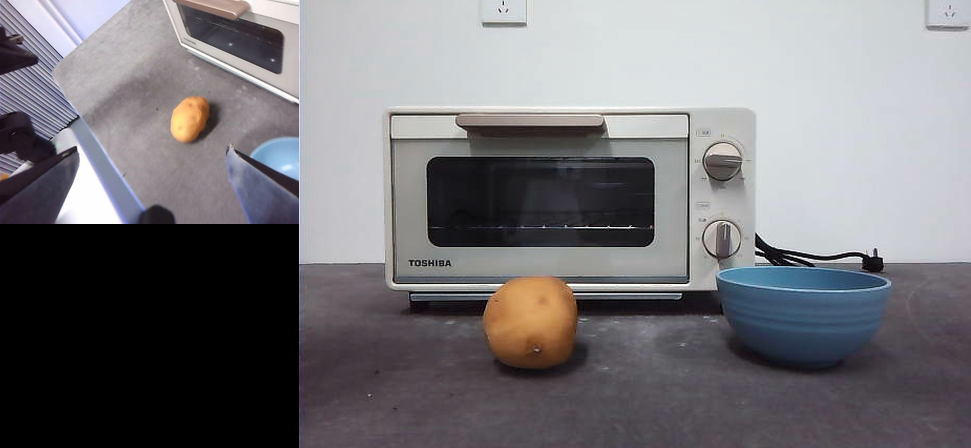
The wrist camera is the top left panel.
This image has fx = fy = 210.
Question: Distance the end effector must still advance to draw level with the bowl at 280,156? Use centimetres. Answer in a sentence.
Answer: The axial distance from the jaws to the bowl at 280,156 is 15.5 cm.

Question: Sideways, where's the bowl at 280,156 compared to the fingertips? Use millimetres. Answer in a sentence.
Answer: The left/right gap between the gripper fingers and the bowl at 280,156 measures 191 mm to the right.

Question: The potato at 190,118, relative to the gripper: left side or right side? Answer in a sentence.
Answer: Compared with the jaws, the potato at 190,118 is off to the right.

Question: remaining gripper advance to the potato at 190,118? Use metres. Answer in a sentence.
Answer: Counting only the direction the gripper points, the potato at 190,118 is ahead of the jaw tips by 0.233 m.

